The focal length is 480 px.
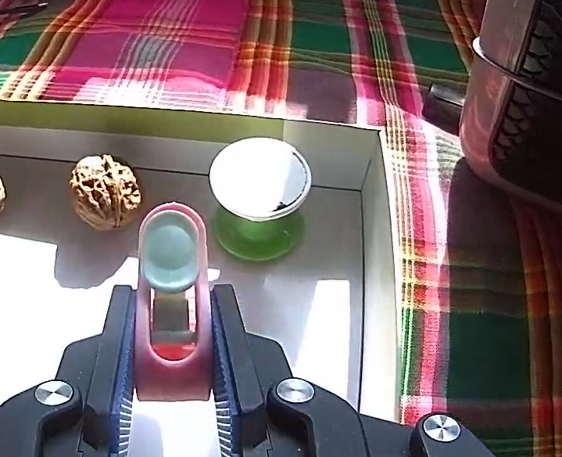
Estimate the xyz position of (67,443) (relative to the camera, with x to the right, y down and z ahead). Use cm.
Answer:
(-3.3, 3.7, 6.9)

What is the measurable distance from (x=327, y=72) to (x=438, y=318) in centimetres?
14.6

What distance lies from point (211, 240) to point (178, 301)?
0.074m

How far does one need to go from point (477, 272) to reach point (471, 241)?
0.051ft

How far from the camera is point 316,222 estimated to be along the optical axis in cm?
19.1

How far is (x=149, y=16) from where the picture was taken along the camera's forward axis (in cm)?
28.4

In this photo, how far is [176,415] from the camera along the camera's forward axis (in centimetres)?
14.3

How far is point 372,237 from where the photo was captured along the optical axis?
0.177m

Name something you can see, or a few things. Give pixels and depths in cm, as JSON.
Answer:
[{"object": "pale green lens", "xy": [171, 280], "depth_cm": 11.2}, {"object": "green-footed cup", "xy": [261, 190], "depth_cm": 15.8}, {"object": "shallow tray", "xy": [374, 217], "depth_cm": 17.6}]

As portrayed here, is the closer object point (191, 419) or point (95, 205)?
point (191, 419)

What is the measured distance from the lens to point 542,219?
0.204m

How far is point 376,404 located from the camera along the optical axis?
13.2cm

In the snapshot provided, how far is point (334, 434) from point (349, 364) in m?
0.085

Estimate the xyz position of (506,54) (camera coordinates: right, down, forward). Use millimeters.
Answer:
(90, -62, 161)

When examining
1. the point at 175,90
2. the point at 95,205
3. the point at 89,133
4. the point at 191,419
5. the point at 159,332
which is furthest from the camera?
the point at 175,90

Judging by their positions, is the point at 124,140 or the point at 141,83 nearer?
the point at 124,140

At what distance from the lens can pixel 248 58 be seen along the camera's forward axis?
0.854 ft

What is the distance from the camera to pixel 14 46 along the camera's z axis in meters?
0.258
